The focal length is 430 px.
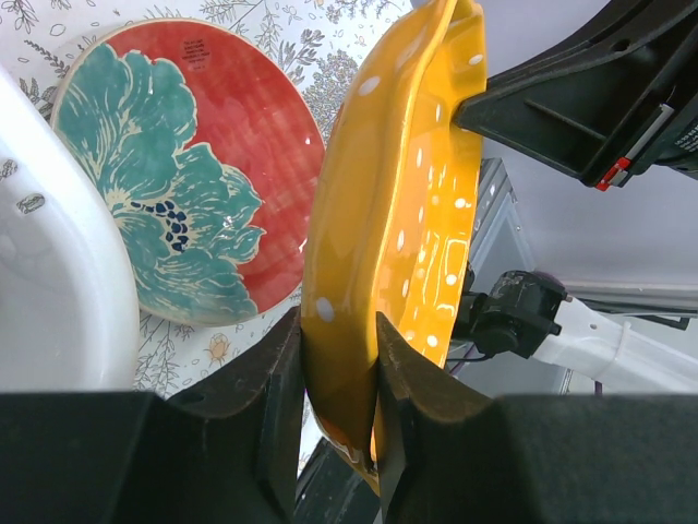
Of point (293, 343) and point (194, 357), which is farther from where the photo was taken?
point (194, 357)

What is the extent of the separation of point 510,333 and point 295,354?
39.3cm

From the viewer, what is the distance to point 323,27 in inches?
16.34

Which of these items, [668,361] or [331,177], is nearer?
[331,177]

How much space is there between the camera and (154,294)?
0.921 ft

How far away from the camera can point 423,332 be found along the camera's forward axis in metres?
0.256

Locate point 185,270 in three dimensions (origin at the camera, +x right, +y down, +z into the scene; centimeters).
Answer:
(-11.0, 0.3, 30.4)

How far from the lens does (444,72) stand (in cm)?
19.4

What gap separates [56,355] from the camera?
0.163 metres

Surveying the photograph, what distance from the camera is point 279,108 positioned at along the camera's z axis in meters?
0.354

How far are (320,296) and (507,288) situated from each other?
1.313ft

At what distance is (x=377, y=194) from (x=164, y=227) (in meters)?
0.237

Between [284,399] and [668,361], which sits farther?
[668,361]

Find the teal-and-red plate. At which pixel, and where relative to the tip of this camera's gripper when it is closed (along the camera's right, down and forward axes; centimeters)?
[185, 164], offset (-11.0, -9.1, 15.8)

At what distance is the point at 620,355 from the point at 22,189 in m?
0.483

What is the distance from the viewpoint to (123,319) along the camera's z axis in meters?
0.149

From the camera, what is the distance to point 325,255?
0.109m

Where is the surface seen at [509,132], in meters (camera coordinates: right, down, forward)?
(0.091, -0.071, 0.228)

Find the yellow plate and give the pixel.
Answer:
[404, 186]
